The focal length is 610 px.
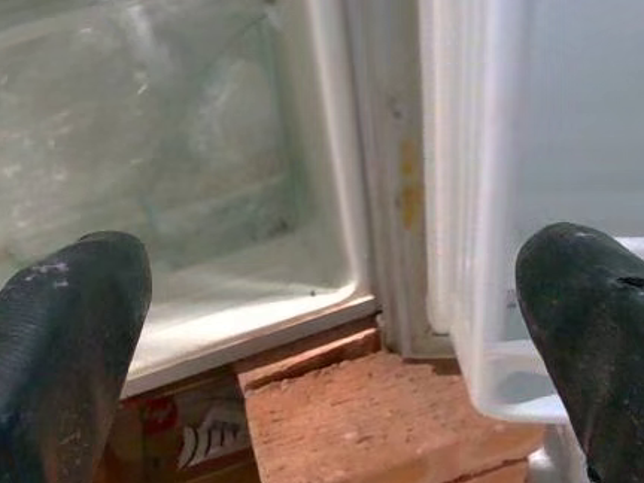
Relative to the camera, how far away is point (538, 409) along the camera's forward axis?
0.312 metres

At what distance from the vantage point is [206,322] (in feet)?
1.481

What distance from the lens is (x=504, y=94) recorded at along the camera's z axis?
0.197 m

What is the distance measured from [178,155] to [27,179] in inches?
4.12

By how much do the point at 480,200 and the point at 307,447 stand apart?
0.254 m

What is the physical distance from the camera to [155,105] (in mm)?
410

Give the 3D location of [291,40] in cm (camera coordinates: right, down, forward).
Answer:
(-1.8, -11.6, 35.2)

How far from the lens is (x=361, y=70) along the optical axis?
0.974 ft

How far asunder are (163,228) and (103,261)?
0.409 meters

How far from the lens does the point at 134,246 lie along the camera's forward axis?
95 mm

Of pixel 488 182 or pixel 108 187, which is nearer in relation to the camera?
pixel 488 182

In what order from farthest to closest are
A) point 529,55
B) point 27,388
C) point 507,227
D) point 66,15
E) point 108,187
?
point 108,187
point 66,15
point 507,227
point 529,55
point 27,388

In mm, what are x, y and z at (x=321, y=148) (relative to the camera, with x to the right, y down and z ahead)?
(-1, -57, 376)

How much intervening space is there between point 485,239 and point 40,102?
297mm

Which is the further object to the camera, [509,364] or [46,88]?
[46,88]

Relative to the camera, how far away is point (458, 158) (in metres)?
0.247

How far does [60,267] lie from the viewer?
7.4cm

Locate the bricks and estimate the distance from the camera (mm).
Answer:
(379,446), 415 mm
